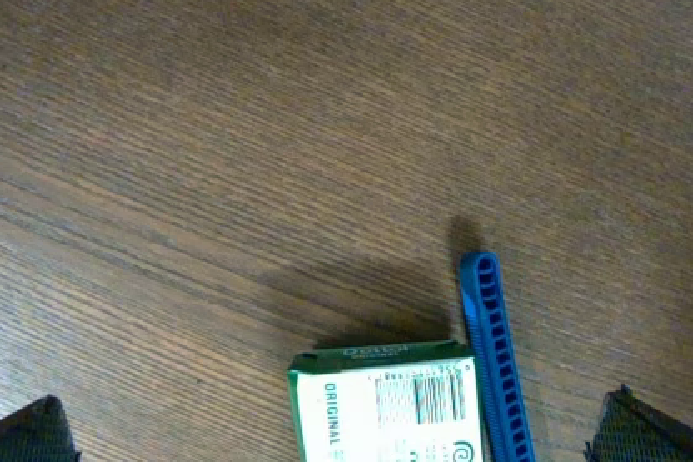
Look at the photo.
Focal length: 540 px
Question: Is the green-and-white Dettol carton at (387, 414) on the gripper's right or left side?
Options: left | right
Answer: right

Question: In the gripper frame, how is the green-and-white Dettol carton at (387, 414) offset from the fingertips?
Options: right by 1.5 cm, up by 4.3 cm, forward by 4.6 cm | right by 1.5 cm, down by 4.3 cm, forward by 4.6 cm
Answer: right by 1.5 cm, down by 4.3 cm, forward by 4.6 cm

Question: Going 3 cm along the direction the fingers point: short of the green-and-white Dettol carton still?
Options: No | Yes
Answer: Yes

